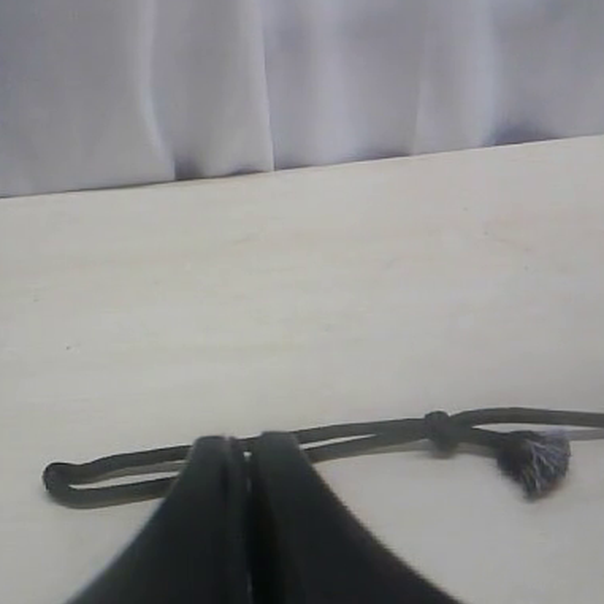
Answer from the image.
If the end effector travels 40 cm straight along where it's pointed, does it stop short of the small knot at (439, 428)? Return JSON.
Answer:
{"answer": false}
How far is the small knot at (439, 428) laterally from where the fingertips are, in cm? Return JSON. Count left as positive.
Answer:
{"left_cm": -9.6}
